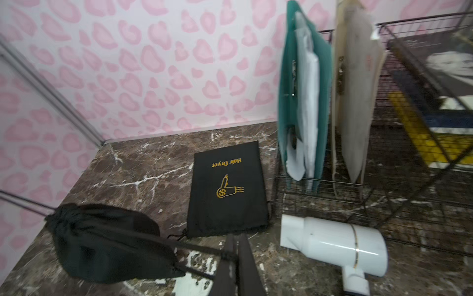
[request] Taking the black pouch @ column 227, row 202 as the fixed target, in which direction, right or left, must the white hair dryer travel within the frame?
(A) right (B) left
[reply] B
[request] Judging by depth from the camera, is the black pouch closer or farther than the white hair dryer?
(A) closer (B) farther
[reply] B
